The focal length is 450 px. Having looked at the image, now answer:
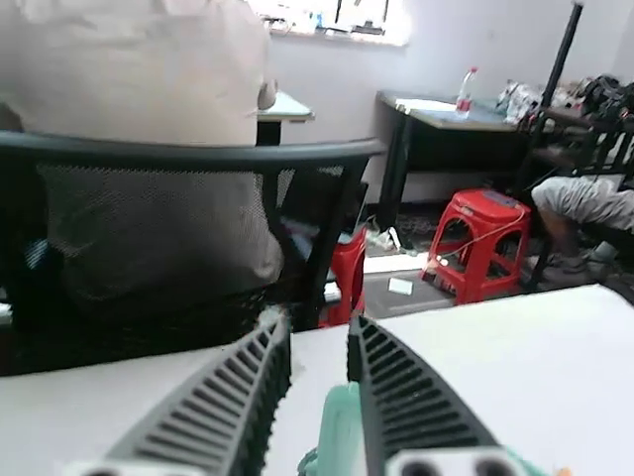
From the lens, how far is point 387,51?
2.373 meters

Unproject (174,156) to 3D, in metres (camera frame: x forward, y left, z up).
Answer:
(0.453, 0.145, 0.084)

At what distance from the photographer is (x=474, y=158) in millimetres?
2528

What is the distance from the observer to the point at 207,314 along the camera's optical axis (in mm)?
662

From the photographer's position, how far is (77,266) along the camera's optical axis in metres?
0.576

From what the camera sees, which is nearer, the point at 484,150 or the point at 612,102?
the point at 612,102

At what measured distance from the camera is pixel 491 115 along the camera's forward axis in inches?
88.53

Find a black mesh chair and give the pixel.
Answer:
(179,160)

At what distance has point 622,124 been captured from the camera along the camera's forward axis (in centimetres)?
175.9

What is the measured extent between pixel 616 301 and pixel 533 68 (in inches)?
95.45

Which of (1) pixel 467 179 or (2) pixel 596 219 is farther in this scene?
(1) pixel 467 179

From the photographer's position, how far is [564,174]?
1871 millimetres

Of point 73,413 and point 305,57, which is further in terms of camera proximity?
point 305,57

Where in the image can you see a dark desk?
(446, 113)

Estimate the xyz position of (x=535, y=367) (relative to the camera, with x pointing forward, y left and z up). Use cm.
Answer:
(51.3, -24.8, -14.6)

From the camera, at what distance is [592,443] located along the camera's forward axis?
1.391ft

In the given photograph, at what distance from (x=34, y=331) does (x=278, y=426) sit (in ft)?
1.343

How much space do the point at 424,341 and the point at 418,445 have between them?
471mm

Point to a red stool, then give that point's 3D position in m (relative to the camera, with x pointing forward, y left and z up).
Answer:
(480, 243), at (1.875, -0.682, -0.016)

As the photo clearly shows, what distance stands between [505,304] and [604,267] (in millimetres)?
1659

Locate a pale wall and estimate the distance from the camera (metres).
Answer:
(337, 69), 2.324 metres
